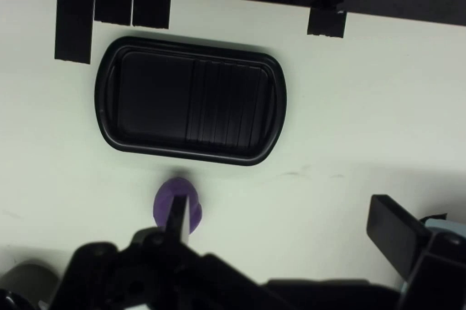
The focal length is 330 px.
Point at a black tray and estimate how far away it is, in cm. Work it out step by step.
Position in the image: (146, 100)
Opposite edges: (95, 89), (285, 114)
Size in pixels = √((285 − 95)² + (114 − 89)²) = 192 px
True size ≈ 26.5 cm
Distance = focal length × true size ÷ size in pixels = 330 × 26.5 ÷ 192 = 45.5 cm
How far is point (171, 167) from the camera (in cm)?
50.6
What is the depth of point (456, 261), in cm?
9.7
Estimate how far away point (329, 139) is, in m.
0.494
